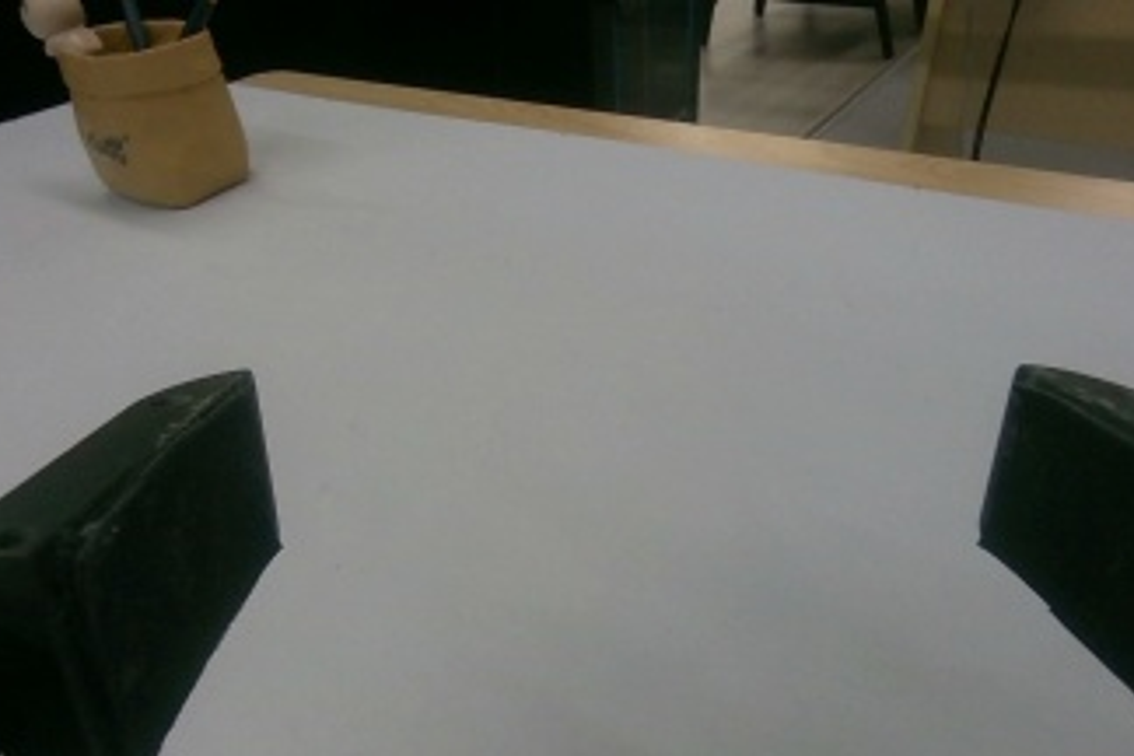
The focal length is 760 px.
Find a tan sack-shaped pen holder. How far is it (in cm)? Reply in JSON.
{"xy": [155, 106], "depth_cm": 37.2}
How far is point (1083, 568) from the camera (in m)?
0.077
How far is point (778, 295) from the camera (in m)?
0.295
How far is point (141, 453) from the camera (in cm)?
6.9
